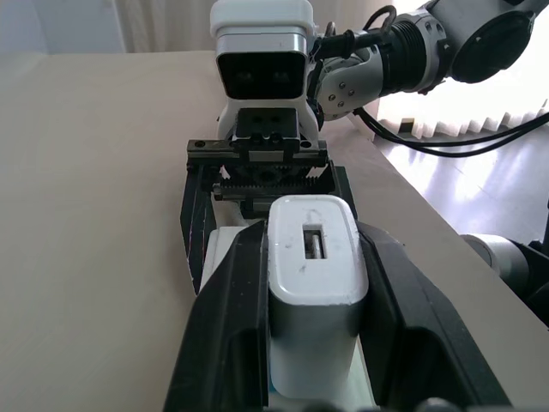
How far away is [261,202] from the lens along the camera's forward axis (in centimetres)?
20.5

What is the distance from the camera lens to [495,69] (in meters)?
0.282

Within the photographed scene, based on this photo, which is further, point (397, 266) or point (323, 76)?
point (323, 76)

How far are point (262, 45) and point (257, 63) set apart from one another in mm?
10

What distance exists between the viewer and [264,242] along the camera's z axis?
85 millimetres

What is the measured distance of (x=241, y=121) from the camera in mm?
190

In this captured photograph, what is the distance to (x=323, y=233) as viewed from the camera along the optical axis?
0.087 m

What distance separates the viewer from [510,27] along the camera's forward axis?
0.845 feet

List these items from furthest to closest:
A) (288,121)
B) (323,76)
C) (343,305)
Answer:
(323,76)
(288,121)
(343,305)

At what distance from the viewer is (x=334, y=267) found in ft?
0.254

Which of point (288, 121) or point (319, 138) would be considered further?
point (319, 138)

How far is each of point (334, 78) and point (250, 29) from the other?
0.133 m

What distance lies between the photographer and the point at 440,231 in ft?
0.708

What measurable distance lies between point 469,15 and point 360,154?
0.137 m

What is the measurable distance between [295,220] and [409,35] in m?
0.246

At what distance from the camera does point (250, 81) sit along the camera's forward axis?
170 mm

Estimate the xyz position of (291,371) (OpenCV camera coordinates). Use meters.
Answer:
(0.004, 0.041, 0.085)

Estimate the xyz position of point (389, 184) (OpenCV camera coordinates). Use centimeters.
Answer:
(8.7, -1.8, 25.9)

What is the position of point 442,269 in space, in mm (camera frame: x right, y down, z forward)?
(94, 35, 190)

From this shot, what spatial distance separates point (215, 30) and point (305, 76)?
4.9cm

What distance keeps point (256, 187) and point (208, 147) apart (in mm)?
37

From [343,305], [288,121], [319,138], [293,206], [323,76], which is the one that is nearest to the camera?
[343,305]

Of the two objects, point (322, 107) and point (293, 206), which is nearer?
point (293, 206)
